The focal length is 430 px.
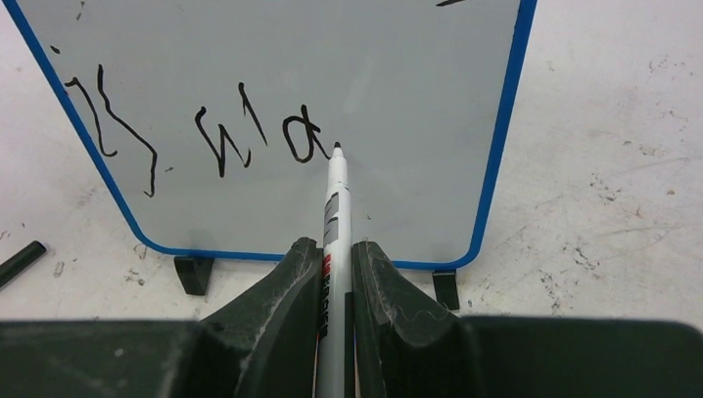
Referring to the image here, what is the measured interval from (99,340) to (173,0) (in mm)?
169

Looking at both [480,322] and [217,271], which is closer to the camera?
[480,322]

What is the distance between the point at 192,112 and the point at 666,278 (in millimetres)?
288

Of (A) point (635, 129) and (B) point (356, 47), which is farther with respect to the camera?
(A) point (635, 129)

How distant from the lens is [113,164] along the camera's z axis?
228mm

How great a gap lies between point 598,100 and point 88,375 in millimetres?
380

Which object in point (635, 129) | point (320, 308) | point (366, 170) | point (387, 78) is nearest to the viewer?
point (320, 308)

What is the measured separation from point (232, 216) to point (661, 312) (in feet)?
0.843

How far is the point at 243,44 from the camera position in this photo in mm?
174

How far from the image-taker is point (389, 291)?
0.092 m

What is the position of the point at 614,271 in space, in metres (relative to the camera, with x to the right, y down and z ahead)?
(0.163, 0.045, 0.263)

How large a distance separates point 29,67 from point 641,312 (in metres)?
0.546

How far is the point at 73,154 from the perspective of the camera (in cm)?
34.6

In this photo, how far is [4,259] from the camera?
30.1 centimetres

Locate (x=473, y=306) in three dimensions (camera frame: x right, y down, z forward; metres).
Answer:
(0.074, 0.065, 0.259)

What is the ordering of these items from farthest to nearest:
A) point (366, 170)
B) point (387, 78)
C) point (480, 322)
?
1. point (366, 170)
2. point (387, 78)
3. point (480, 322)

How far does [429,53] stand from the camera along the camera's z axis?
16.7 centimetres

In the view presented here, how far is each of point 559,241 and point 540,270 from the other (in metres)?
0.025

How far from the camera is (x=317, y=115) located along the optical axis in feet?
0.635

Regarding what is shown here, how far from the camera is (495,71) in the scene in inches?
6.67

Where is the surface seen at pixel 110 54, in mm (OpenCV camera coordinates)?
(-106, -64, 183)

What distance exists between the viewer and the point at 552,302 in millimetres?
257
